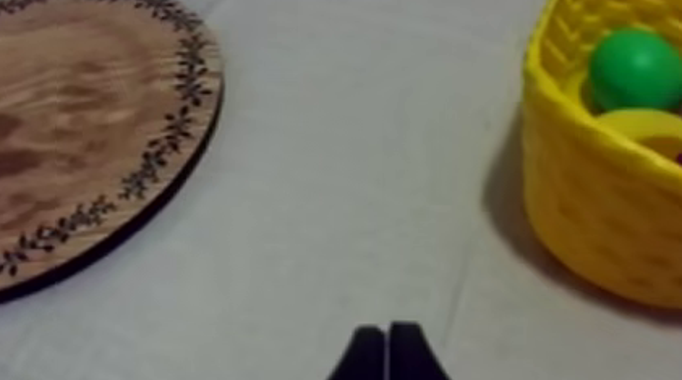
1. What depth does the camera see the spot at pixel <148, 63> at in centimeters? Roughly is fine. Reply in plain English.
It's 41 centimetres away.
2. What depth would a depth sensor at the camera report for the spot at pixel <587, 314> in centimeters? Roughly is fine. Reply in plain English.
Roughly 30 centimetres.
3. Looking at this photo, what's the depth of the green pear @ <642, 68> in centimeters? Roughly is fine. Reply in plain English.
Approximately 35 centimetres.
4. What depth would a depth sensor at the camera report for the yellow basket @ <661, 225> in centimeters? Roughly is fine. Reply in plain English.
About 24 centimetres.
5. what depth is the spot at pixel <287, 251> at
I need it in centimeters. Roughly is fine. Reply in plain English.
Maybe 32 centimetres.
